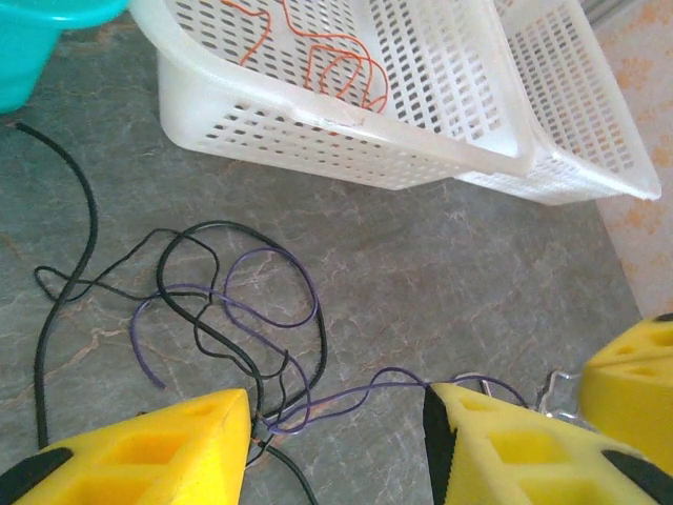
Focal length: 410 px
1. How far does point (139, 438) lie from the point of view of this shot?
About 7.2 cm.
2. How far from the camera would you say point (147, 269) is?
About 21.5 cm.
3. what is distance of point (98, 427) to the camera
About 17.9 cm.
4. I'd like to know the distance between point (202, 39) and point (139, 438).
About 28.1 cm.
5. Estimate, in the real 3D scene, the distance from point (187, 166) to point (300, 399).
About 15.3 cm.
